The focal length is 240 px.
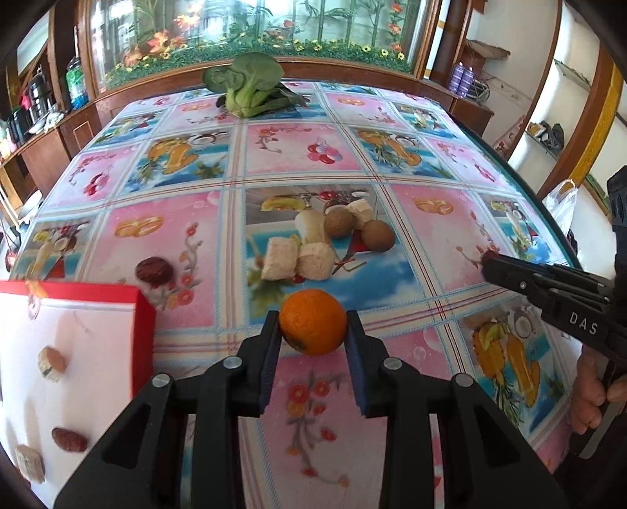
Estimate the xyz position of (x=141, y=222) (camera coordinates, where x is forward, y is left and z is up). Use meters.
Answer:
(0.171, 0.148, 0.031)

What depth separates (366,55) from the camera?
0.90m

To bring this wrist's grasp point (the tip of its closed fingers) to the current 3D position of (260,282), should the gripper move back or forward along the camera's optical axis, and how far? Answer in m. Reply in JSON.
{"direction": "forward", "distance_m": 0.023}

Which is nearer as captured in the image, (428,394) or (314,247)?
(428,394)

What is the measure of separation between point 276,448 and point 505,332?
0.19m

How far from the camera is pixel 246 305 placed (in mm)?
143

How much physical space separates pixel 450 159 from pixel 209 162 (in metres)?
0.34

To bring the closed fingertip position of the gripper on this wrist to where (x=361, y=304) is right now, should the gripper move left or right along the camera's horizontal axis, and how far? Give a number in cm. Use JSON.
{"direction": "right", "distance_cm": 3.3}

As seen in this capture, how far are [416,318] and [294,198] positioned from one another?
0.448ft

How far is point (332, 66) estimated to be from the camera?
2.898ft

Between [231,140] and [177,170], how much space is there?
0.255 ft

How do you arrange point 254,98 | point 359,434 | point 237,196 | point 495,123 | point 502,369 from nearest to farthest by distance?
point 359,434
point 502,369
point 237,196
point 254,98
point 495,123

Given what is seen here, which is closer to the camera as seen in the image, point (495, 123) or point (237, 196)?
point (237, 196)

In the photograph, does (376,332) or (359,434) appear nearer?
(359,434)

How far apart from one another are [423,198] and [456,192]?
0.216 feet

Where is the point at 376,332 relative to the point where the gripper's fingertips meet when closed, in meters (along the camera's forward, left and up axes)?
(0.011, -0.041, -0.011)

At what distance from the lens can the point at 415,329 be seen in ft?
0.47

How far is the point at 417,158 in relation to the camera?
0.28 m

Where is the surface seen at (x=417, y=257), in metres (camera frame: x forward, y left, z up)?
(0.180, -0.085, 0.000)

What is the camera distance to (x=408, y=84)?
100.4 cm

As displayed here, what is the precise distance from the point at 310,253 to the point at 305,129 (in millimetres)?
223

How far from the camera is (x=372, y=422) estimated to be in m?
0.11

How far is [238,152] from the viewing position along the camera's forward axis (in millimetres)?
241

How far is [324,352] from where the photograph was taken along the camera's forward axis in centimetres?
9.9

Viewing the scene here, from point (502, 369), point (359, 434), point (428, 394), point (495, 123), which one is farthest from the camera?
point (495, 123)

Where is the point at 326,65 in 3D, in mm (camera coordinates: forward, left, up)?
(878, -72, 917)

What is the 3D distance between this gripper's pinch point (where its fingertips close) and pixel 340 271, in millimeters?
48
